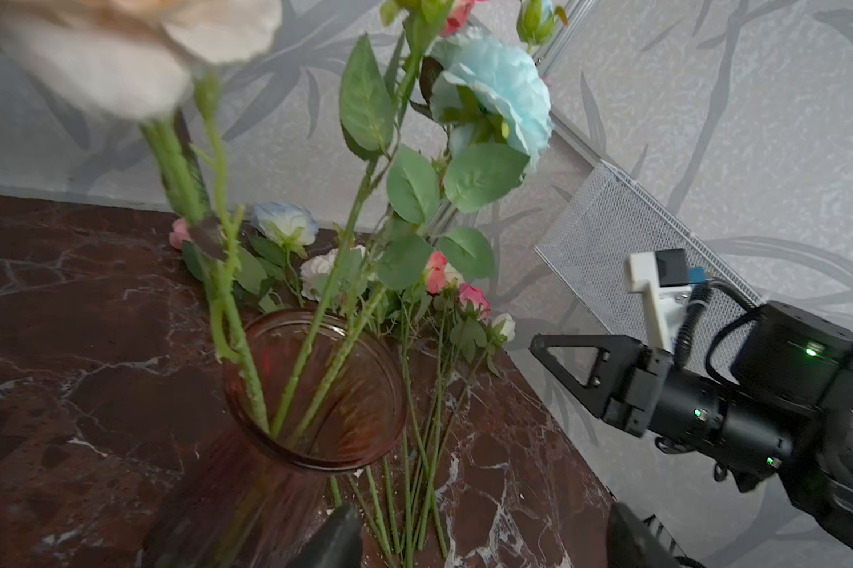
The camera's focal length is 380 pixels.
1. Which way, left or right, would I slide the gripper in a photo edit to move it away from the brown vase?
right
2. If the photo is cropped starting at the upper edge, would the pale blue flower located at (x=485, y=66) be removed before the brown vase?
yes
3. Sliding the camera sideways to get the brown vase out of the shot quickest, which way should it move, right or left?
right
